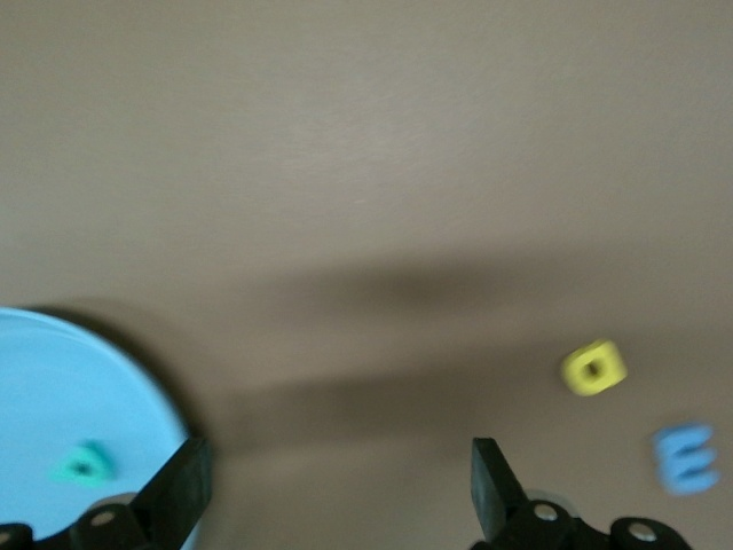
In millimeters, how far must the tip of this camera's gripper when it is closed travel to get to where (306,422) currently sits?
96

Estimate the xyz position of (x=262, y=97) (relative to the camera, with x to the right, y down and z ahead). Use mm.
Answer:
(-55, -94, 227)

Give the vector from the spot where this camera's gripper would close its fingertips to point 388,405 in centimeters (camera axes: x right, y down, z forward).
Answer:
(2.1, 0.8, 8.7)

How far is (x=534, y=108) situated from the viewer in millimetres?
223

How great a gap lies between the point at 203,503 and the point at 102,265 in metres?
0.161

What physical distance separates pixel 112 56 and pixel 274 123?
0.090 meters

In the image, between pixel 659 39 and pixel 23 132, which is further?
pixel 23 132

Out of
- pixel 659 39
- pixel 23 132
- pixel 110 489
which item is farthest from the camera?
pixel 110 489

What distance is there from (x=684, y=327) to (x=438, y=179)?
155 mm

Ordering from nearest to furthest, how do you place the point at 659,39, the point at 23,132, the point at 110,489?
1. the point at 659,39
2. the point at 23,132
3. the point at 110,489

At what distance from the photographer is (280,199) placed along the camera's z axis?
23.5cm

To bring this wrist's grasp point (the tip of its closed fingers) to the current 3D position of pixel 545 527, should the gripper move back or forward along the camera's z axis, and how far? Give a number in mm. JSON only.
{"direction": "back", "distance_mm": 66}

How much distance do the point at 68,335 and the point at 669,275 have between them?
32.7 centimetres

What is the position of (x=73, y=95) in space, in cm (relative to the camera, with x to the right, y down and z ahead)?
(-15.6, -9.7, 23.1)

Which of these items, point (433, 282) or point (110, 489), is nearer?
point (433, 282)

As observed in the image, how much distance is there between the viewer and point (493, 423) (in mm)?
250

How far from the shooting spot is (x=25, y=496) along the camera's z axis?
264 mm

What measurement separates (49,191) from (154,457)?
0.523ft

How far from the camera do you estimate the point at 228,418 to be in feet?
0.841

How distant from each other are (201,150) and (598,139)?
205mm

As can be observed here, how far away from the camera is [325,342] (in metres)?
0.247

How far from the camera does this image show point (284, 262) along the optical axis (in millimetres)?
241

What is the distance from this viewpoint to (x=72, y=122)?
234 millimetres

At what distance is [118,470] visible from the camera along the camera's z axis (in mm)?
258

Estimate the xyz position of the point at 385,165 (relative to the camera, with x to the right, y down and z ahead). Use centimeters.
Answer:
(0.8, -5.9, 23.0)

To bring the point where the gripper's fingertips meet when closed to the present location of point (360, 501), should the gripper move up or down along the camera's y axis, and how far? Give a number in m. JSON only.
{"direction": "down", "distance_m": 0.069}

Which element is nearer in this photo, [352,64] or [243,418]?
[352,64]
